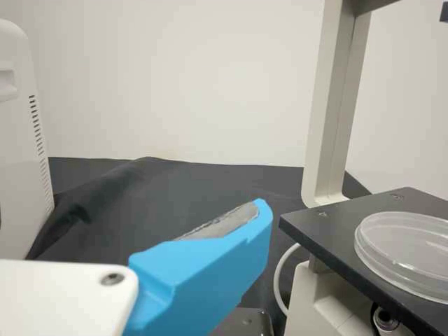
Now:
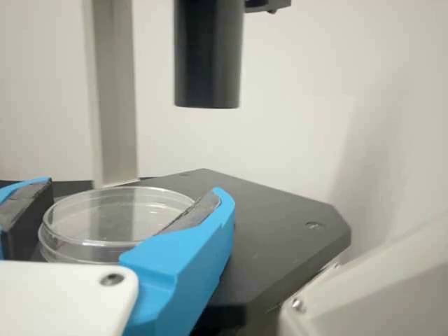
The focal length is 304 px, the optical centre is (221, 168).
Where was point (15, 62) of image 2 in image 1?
[190, 82]
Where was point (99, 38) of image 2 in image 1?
[335, 84]
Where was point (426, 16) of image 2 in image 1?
out of view
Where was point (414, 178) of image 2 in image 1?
out of view
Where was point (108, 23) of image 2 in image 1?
[345, 71]
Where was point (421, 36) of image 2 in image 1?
out of view
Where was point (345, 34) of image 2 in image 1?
out of view
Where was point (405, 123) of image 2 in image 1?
out of view
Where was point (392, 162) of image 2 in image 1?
out of view
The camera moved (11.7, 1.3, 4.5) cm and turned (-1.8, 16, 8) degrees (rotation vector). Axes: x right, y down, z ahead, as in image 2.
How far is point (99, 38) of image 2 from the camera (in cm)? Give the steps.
In image 1: (335, 84)
Lens distortion: small
With the camera's turn undone = (335, 84) rotated by (1.8, -16, -8) degrees = (234, 70)
Parallax in x = 234 - 99 = 135 px
Pixels from centre = 234 - 221 = 13 px
Depth = (focal length * move right - pixels from centre * move ahead) / parallax = (304 * 11.7 - 13 * 4.5) / 135 = (3556.8 - 58.5) / 135 = 3498.3 / 135 = 25.9 cm
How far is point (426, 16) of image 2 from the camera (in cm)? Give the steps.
In image 1: out of view, so can't triangulate
Depth: about 35.1 cm
